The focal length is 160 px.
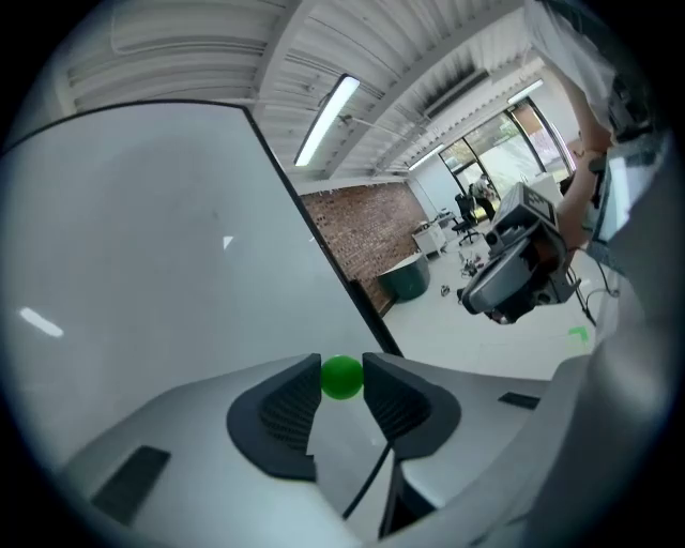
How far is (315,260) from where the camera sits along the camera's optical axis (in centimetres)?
32.0

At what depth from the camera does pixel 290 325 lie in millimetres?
244

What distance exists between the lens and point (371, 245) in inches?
121.33

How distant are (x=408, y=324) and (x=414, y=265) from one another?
1.073 m

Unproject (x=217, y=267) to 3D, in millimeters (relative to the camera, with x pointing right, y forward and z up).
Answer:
(-184, 202, 5)

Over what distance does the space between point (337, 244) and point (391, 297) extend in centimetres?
140.8

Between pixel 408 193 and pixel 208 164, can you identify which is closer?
pixel 208 164

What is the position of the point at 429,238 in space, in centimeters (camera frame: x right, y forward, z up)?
(202.2, 349.8, 75.6)

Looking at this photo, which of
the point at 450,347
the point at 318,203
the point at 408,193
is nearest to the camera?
the point at 450,347

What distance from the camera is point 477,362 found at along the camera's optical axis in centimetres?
110.9

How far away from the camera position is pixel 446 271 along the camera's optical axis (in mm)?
2715

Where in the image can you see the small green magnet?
(341, 378)

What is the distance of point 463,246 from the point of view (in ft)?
9.893

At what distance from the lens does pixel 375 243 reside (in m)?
3.130

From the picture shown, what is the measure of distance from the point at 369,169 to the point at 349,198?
4.749 ft

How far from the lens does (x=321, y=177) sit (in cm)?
299.0

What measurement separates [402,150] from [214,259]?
455.8 cm

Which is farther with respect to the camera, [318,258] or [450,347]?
[450,347]
